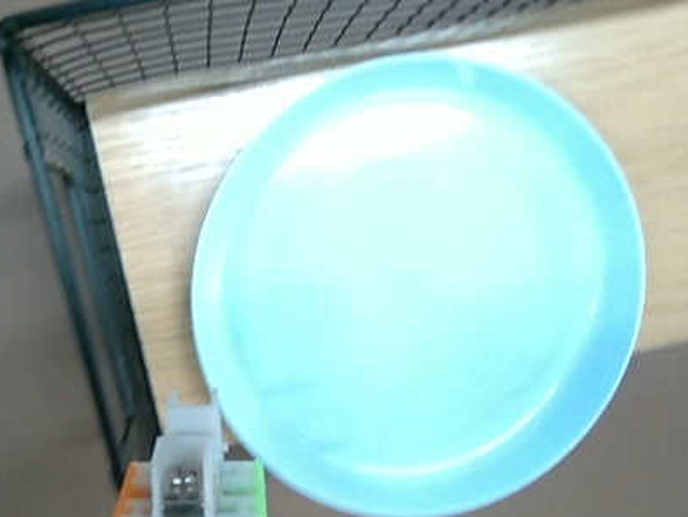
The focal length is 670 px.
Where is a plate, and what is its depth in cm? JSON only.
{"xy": [419, 279], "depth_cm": 28.0}
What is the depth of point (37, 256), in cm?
42.4
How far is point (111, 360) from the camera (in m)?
0.28
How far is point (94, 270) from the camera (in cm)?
28.3
